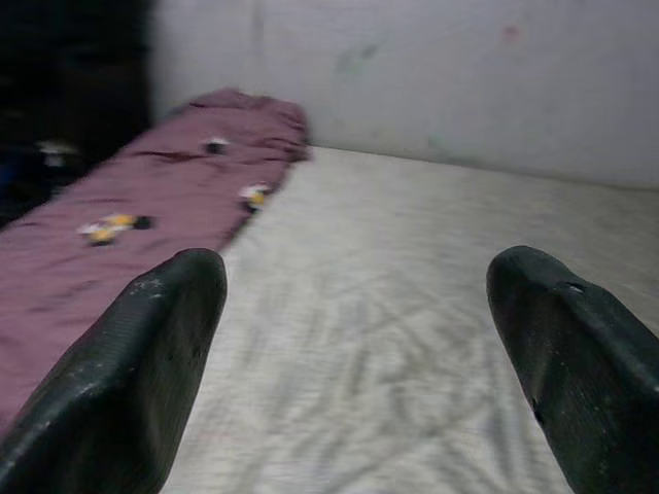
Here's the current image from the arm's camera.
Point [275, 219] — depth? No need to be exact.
About 0.91 metres
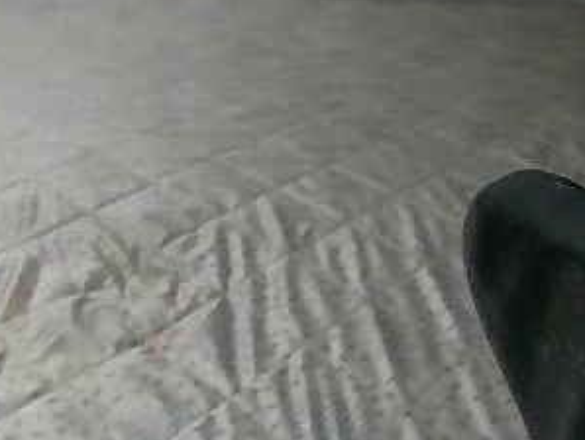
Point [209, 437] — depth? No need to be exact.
About 0.58 metres
